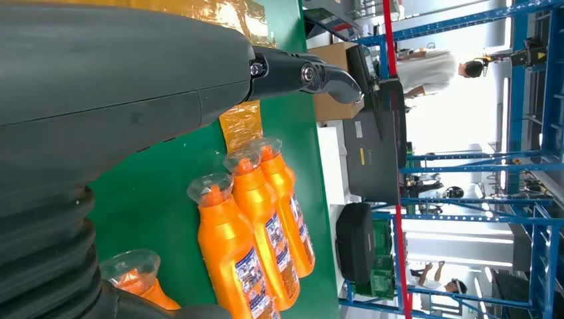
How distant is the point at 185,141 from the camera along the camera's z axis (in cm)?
40.1
